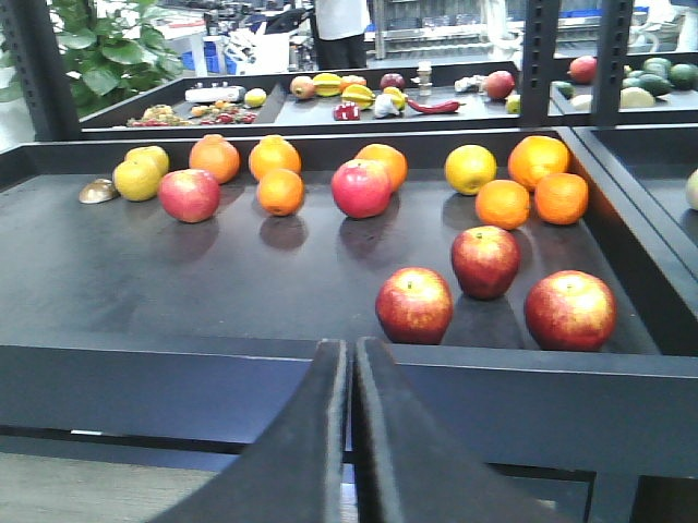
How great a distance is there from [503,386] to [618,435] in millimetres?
94

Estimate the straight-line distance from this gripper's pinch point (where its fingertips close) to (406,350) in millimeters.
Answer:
321

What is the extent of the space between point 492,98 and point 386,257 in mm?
987

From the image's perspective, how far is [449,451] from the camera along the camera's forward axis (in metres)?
0.08

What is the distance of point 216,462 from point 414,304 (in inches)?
9.51

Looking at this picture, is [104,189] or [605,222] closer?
[605,222]

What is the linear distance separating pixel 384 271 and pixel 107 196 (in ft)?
2.01

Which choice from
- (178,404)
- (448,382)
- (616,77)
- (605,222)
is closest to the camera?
(448,382)

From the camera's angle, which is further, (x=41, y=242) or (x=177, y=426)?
(x=41, y=242)

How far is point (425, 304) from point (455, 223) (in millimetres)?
343

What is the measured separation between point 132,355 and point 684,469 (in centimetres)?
44.7

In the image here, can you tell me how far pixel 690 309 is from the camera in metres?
0.46

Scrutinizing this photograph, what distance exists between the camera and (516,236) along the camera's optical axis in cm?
75.9

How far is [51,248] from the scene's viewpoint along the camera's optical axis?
83.6cm

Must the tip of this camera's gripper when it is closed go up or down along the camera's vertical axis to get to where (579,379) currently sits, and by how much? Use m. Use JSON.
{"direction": "down", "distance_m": 0.067}

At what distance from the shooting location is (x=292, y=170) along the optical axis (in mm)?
1004

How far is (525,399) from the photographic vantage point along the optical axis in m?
0.41

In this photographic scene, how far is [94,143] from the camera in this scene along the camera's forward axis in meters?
1.16

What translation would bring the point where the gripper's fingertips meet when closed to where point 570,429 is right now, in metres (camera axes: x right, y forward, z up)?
(0.172, 0.295, -0.111)

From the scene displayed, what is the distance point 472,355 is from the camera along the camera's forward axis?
1.377 ft

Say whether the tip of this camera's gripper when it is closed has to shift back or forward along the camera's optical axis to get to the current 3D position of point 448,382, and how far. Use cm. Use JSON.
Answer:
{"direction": "forward", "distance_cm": 29.7}

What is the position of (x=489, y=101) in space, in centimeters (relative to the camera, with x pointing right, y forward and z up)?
(40.8, 153.6, 41.0)

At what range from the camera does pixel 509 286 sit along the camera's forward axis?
0.60 metres

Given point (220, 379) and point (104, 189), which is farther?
point (104, 189)

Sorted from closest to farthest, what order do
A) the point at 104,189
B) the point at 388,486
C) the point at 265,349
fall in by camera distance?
the point at 388,486, the point at 265,349, the point at 104,189

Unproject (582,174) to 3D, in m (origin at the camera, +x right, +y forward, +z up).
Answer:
(0.353, 0.806, 0.106)

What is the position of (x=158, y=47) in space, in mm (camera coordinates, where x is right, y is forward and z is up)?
(-917, 2683, 981)
